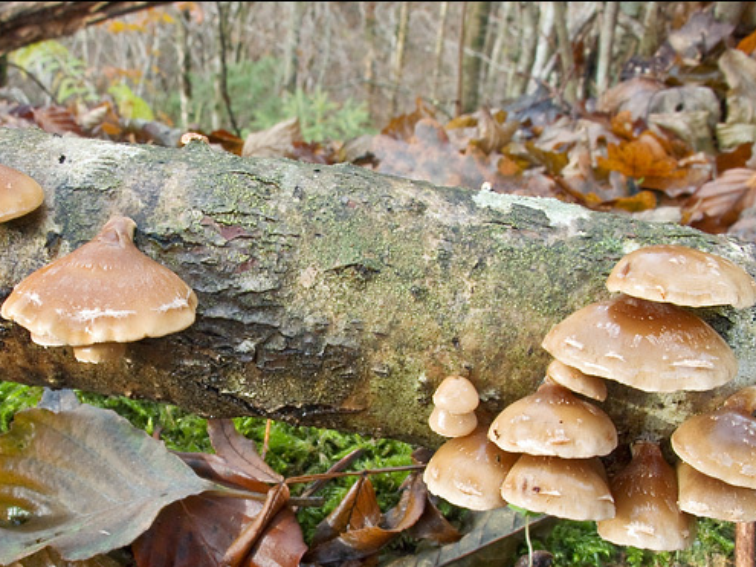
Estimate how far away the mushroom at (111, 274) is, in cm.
24.6
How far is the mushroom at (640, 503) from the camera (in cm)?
24.8
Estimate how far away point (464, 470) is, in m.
0.256
